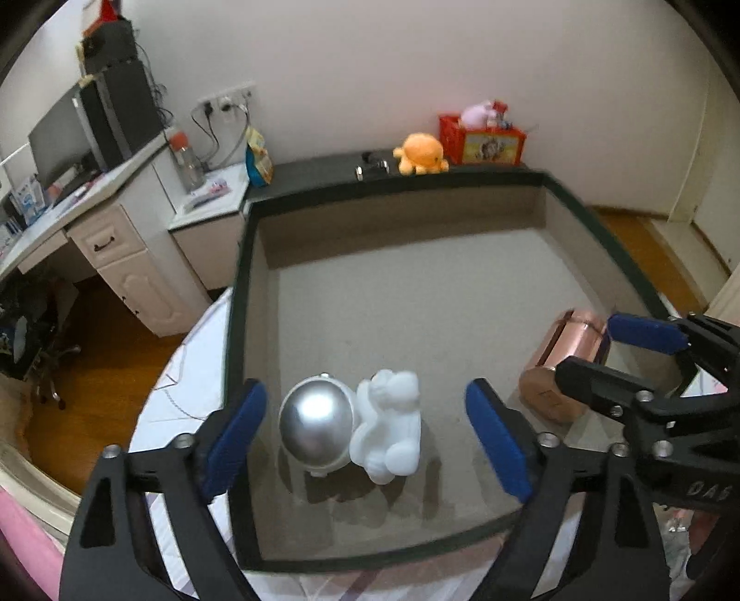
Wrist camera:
What's the camera depth reading for the surface at (463, 326)?
Options: 9.1 centimeters | 18.4 centimeters | 4.5 centimeters

18.4 centimeters

Which of the surface at (338, 120) or the box at (601, 240) is the shorter distance from the camera?
Options: the surface at (338, 120) | the box at (601, 240)

the box at (601, 240)

The surface at (171, 423) — depth?
Options: 32.7 centimeters | 6.9 centimeters | 15.1 centimeters | 3.2 centimeters

15.1 centimeters

Would the surface at (532, 143) be farther from the viewpoint than the surface at (190, 439)?
Options: No | Yes

Yes

Estimate the true distance between the surface at (569, 179) and the box at (601, 240).
Options: 169.0 centimeters | 352.7 centimeters

169.0 centimeters

